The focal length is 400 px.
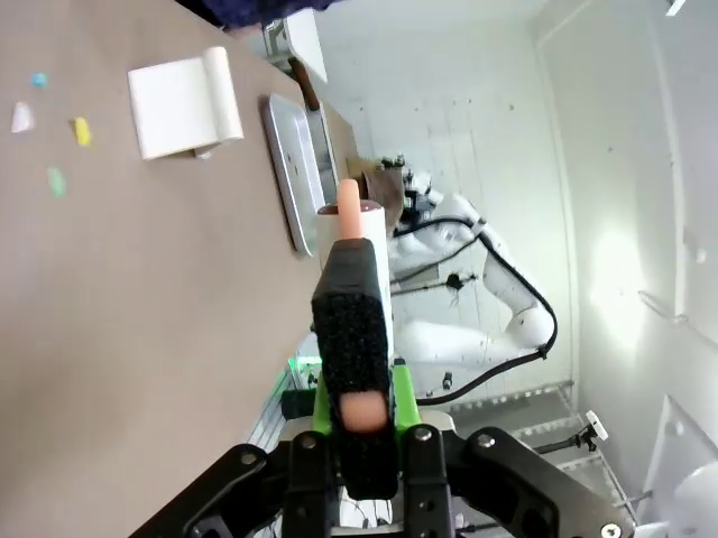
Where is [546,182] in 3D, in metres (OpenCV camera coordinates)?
(1.786, -1.075, 3.661)

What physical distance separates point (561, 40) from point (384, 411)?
375.8 centimetres

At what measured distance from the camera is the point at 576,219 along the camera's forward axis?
11.533 ft

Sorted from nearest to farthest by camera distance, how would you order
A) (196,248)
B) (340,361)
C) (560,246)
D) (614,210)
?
(340,361) → (196,248) → (614,210) → (560,246)

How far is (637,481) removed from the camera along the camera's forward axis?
265.0 cm

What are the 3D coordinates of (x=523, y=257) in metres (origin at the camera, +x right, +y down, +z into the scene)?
(1.594, -0.338, 3.913)

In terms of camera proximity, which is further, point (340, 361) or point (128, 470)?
point (128, 470)

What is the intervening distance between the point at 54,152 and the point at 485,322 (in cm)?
412.2

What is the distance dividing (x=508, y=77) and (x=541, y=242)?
66.19 inches

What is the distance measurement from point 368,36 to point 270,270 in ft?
11.805

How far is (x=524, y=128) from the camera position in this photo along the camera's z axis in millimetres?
3525

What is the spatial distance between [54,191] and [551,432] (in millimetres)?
4504

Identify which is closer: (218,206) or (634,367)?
(218,206)

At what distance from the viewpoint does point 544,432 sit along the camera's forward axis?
3.869 m

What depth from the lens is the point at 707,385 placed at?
176.3cm

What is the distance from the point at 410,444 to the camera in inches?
3.98

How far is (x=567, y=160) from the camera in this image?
3.388 m

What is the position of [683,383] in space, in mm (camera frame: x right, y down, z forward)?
(2068, 611, 2028)

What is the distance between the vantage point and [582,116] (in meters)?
2.811

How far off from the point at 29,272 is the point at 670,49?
8.606ft

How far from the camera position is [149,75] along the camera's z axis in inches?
13.70

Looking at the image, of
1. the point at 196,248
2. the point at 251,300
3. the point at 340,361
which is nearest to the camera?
the point at 340,361

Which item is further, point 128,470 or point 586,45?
point 586,45
